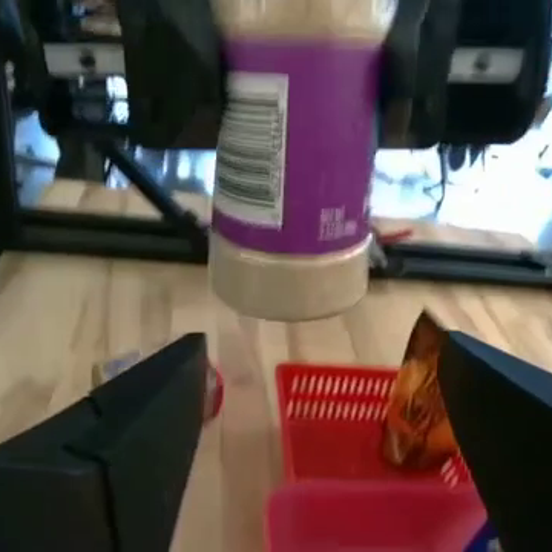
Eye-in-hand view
1. If the bottle located at [292, 232] drifted to the left in the image, would it gain clearance from the orange packet located at [417, 436]?
yes
2. Suppose a depth sensor's output is colored so far things are bright and near things are dark. Which of the bottle located at [292, 232] or the orange packet located at [417, 436] shows up darker?
the bottle
3. From the camera's perspective, if the gripper moves sideways to knock the orange packet located at [417, 436] aside, is the gripper side farthest from the orange packet located at [417, 436] its left or right?
left
